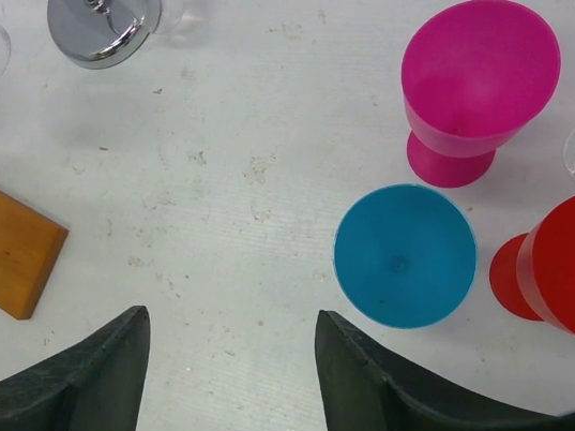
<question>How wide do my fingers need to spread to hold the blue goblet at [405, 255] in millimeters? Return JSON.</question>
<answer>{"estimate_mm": 80}</answer>
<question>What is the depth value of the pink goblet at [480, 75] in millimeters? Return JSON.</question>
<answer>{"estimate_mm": 270}</answer>
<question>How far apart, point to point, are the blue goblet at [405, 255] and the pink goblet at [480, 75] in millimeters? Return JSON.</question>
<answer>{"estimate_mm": 113}</answer>
